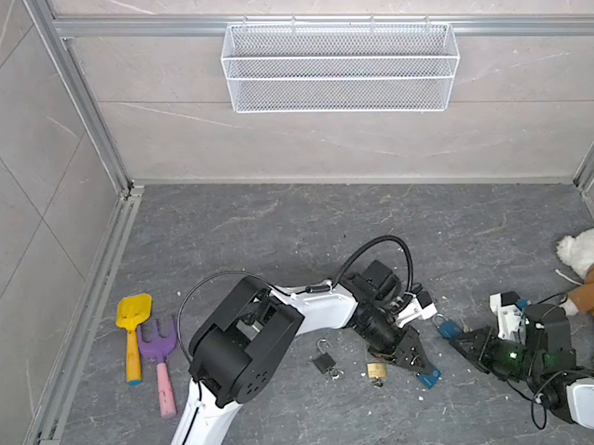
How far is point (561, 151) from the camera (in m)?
1.209
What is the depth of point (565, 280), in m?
1.045
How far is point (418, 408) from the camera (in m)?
0.873
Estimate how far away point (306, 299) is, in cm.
63.9
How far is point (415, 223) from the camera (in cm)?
115.5
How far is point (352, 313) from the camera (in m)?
0.745
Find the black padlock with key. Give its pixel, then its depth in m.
(325, 364), 0.917 m
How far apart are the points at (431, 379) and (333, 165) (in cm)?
58.6
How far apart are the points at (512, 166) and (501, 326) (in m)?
0.554
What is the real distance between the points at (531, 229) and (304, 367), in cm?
62.9
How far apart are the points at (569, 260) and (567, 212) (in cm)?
19.1
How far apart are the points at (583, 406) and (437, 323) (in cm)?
36.9
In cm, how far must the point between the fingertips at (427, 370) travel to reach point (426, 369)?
1.3
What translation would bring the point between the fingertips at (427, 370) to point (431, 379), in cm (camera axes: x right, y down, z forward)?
0.6, 1.5, -0.7
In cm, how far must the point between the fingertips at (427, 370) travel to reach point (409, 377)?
4.2
